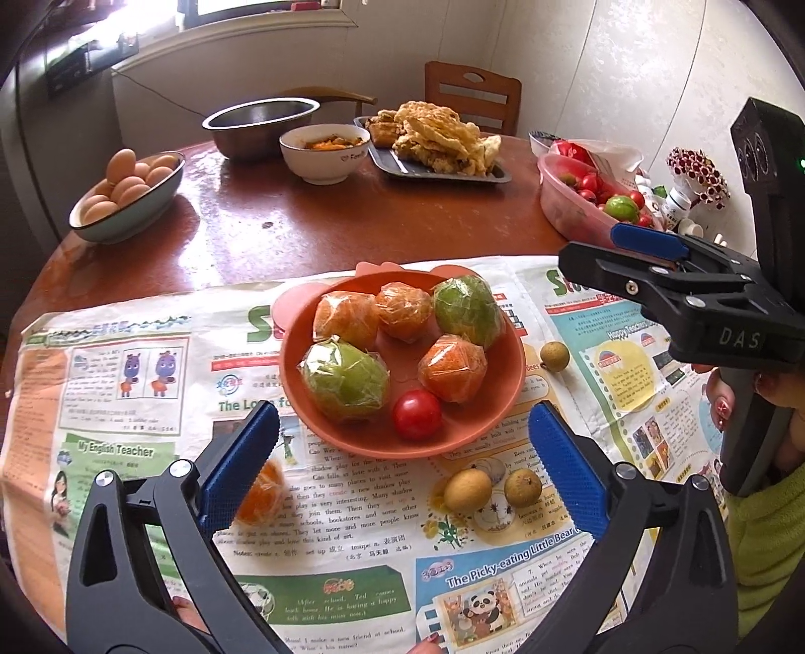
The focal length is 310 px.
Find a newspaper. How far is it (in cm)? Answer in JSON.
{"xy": [365, 562], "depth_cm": 13.0}
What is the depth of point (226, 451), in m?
0.077
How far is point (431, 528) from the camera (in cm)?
14.7
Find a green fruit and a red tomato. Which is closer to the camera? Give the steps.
Green fruit: at (465, 307), depth ≈ 19.2 cm
Red tomato: at (417, 409), depth ≈ 16.6 cm
Comparison: 16.6 < 19.2
Answer: red tomato
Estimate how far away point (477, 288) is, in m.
0.194
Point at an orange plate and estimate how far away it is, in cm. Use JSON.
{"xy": [376, 436], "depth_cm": 16.6}
